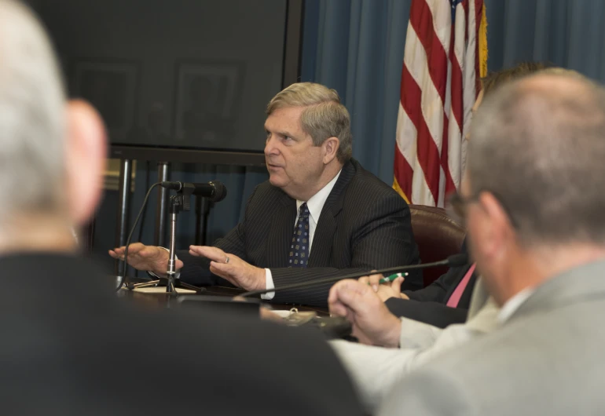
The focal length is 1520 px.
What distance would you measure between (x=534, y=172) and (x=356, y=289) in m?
1.44

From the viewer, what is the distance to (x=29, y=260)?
107 centimetres

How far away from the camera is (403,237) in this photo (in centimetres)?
563

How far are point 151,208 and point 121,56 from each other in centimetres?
155

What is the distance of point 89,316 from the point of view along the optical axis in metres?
1.06

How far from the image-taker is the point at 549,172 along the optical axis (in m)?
1.90

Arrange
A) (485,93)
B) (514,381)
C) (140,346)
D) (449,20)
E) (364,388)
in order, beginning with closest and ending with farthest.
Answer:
(140,346)
(514,381)
(364,388)
(485,93)
(449,20)

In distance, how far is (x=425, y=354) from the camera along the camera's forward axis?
269 cm

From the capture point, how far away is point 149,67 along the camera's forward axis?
8.89m

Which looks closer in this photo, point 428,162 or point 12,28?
point 12,28

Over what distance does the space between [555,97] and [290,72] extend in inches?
256

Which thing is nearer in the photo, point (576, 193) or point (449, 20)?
point (576, 193)

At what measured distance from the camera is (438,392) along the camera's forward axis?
1.62 metres

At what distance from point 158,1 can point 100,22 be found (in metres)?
0.39

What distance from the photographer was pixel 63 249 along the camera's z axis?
1.15 metres

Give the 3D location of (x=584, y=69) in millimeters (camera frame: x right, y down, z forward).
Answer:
(1488, -732, 8005)

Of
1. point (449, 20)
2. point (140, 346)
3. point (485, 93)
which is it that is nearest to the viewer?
point (140, 346)

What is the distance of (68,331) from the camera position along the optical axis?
40.5 inches

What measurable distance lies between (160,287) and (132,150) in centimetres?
372

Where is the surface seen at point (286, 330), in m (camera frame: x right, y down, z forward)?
(-0.01, 0.10, 1.27)

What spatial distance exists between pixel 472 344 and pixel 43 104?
791 mm

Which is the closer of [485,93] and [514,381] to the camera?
[514,381]

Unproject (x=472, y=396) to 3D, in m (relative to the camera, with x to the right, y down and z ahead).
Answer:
(0.18, 0.20, 1.60)
